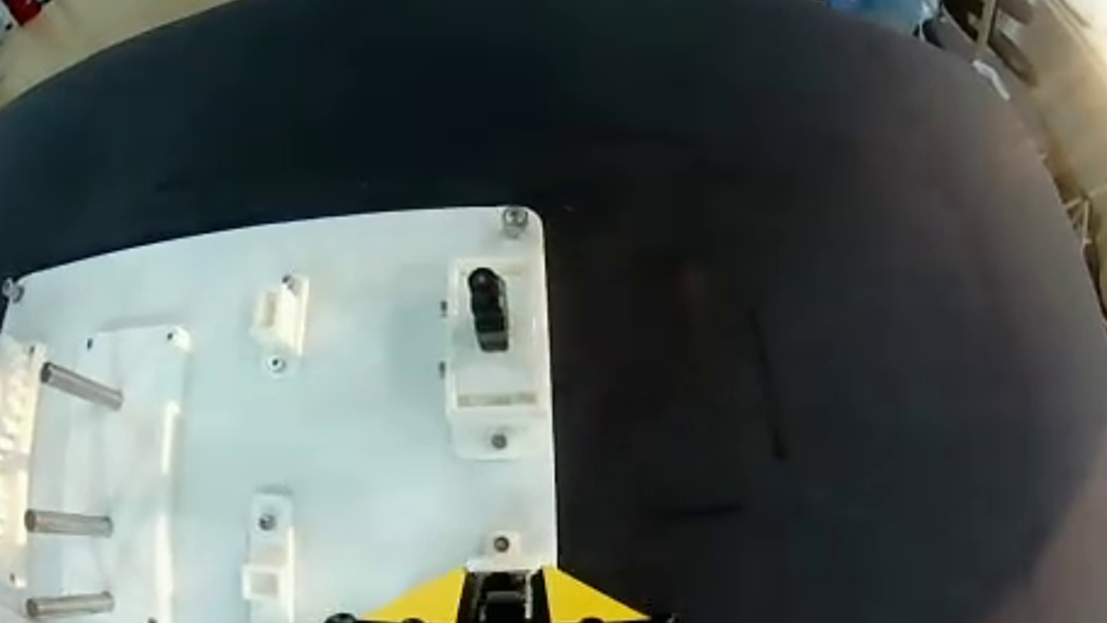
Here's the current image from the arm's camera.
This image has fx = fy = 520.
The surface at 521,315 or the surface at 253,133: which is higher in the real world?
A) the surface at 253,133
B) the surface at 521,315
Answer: B)
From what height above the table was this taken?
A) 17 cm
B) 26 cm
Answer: A)
